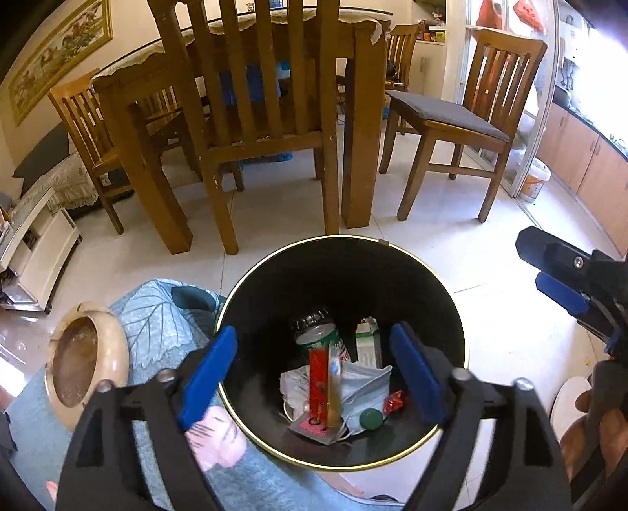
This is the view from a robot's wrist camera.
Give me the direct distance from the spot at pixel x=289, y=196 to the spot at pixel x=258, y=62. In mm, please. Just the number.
685

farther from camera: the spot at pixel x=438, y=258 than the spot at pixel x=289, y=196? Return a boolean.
false

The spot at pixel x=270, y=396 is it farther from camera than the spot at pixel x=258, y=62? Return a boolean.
false

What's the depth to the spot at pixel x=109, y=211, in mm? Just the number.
882

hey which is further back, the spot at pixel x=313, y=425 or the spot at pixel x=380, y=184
spot at pixel x=380, y=184

